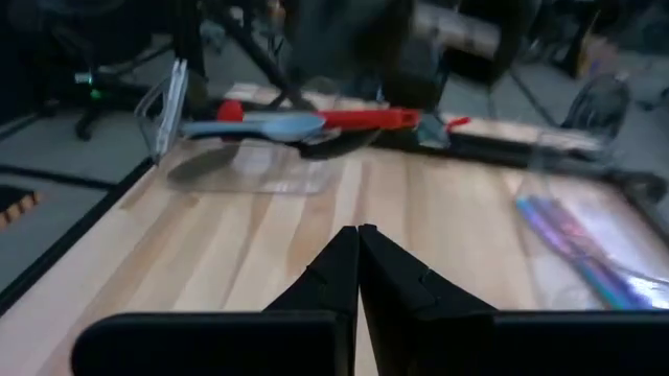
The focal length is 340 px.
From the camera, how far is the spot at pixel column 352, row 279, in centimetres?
I'd say 7.1 centimetres.
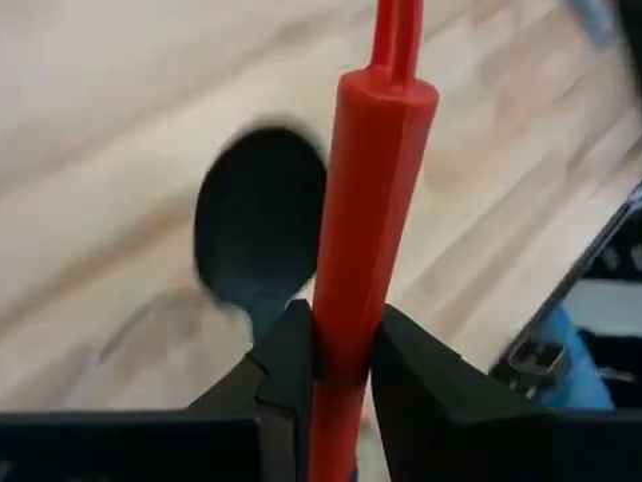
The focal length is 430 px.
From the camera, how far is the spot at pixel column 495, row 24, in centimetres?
I'd say 47.7 centimetres.
